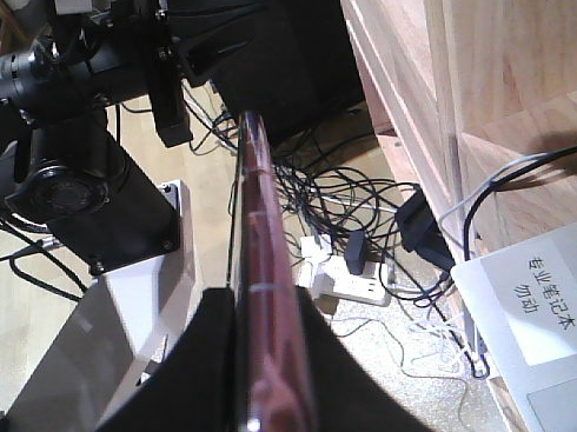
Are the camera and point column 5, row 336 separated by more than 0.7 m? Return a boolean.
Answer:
true
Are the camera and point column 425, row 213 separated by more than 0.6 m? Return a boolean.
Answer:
true
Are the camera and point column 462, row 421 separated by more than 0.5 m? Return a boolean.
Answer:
true
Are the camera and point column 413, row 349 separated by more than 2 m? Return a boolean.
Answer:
false
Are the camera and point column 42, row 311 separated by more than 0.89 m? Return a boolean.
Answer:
true
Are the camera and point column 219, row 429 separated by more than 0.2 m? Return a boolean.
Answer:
false
